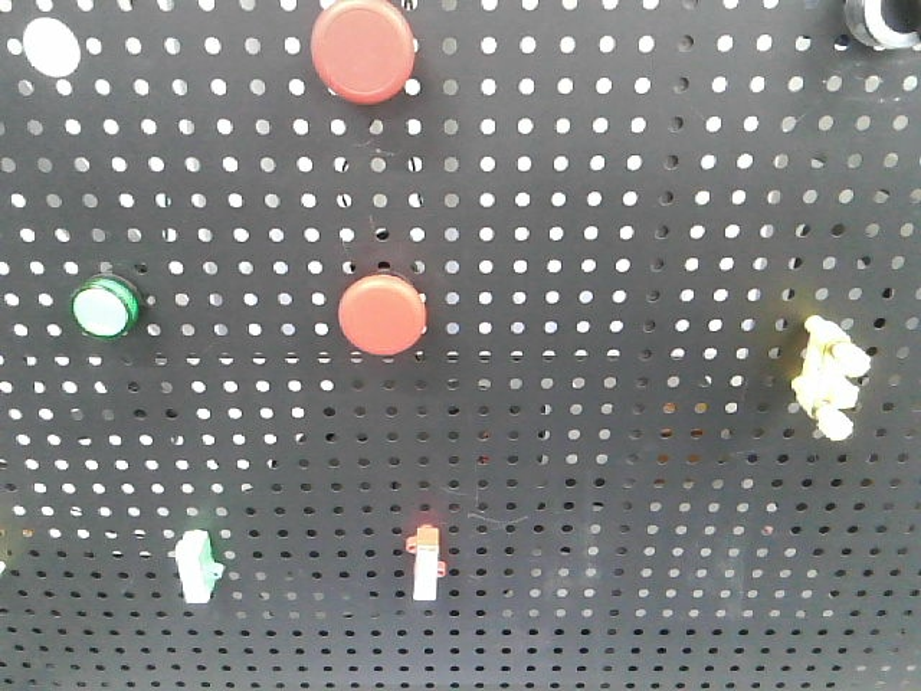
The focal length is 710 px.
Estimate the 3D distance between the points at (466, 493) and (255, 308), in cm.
14.9
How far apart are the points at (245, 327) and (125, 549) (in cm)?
16.4
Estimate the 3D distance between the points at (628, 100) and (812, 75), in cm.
7.6
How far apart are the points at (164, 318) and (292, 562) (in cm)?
16.0
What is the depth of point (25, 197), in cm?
31.0
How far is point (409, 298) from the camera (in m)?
0.310
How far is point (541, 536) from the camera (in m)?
0.400
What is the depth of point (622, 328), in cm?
34.1
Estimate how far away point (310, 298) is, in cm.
33.2
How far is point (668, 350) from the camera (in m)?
0.347
